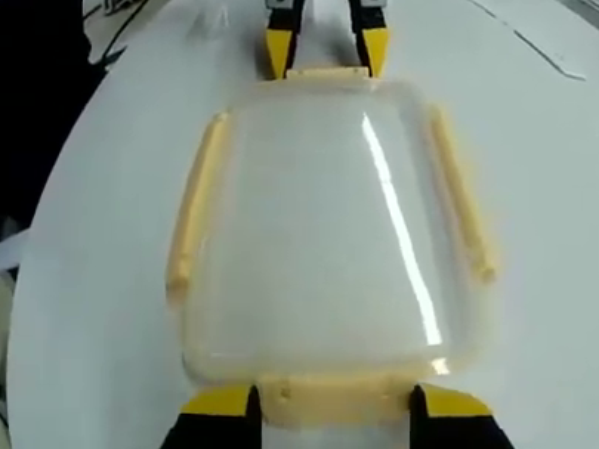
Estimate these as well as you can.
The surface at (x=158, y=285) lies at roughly 14.9cm from the camera.
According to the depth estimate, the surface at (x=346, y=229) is 15.4cm from the camera.
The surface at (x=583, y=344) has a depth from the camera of 10.4cm.
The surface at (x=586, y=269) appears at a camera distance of 12.5cm.
